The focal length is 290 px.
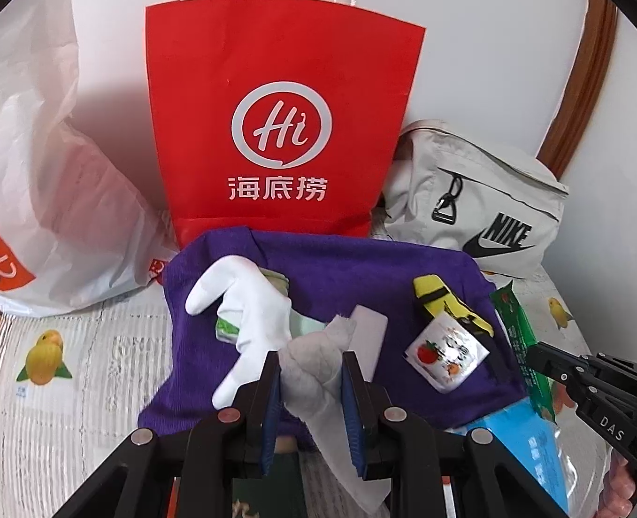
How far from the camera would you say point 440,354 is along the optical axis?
25.1 centimetres

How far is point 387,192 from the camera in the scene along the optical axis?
35.2 centimetres

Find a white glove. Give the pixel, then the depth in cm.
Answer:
(251, 318), 20.9 cm

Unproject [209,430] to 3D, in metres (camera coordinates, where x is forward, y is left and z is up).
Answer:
(0.062, 0.029, -0.044)

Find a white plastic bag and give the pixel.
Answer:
(29,163)

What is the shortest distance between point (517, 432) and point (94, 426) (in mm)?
369

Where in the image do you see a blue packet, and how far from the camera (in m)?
(521, 444), 0.161 m

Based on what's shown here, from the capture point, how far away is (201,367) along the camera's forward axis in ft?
0.669

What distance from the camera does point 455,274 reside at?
0.344 metres

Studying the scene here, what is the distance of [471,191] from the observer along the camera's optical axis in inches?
12.65

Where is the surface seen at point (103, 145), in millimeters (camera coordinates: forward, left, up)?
(262, 260, 147)

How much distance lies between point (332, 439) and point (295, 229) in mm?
236

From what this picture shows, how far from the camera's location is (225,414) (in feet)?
0.229

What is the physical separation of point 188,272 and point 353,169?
0.185m

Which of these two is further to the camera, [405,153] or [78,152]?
[405,153]

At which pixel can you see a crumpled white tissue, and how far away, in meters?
(315, 374), 0.117 meters

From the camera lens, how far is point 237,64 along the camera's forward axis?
0.588 ft

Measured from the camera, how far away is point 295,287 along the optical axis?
0.998 ft

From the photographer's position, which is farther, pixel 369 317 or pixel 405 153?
pixel 405 153

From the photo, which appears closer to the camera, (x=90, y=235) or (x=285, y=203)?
(x=90, y=235)

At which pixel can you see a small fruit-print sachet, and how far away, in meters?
(447, 357), 0.248 meters

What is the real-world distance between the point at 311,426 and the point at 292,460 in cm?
5.6
